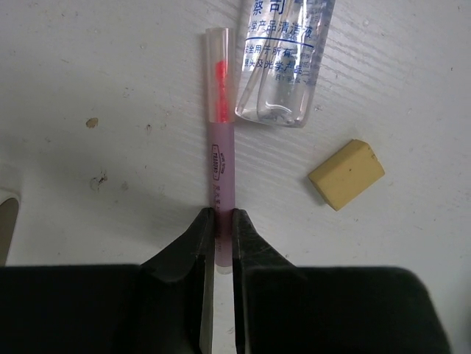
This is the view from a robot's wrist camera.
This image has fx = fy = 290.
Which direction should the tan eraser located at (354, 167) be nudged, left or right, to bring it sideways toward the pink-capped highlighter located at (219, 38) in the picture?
Left.
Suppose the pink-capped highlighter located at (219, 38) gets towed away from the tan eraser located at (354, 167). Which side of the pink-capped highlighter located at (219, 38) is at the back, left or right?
Right.
